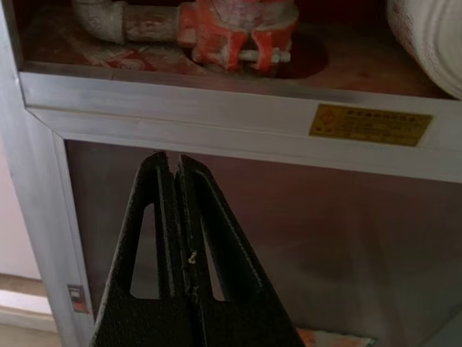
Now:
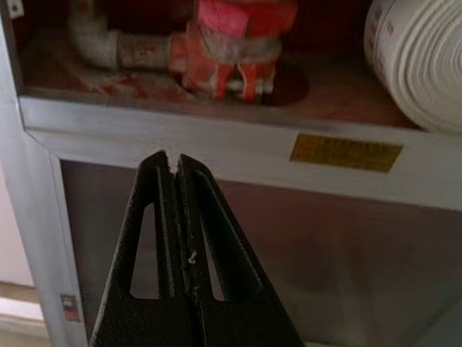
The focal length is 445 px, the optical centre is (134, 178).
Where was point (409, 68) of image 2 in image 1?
[440, 30]
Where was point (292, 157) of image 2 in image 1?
[311, 131]
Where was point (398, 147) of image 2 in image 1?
[428, 118]
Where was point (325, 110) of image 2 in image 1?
[347, 80]
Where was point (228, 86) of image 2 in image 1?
[241, 56]
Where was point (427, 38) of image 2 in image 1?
out of view
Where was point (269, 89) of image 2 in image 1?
[286, 58]
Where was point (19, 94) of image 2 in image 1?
[19, 69]
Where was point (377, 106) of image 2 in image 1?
[402, 76]
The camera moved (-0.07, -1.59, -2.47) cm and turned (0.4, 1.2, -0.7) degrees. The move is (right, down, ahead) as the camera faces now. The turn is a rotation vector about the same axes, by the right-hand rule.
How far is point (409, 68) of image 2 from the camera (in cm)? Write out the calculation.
Same point in image 1: (440, 30)
Lens distortion: too large to triangulate
Depth ≈ 36.5 cm
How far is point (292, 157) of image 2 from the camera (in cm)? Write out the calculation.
Same point in image 1: (311, 131)
Lens distortion: small
With the camera's turn undone = (311, 131) rotated by (-0.4, -1.2, 0.7) degrees = (301, 137)
Shift in y = 137 - 157 = -20 px
Pixels from centre = 137 - 178 = -41 px
Depth = (focal length * move down - pixels from centre * move ahead) / shift = (445 * (-1.59) - (-41) * (-2.47)) / (-20) = (-707.55 - 101.27) / (-20) = -808.82 / (-20) = 40.4 cm
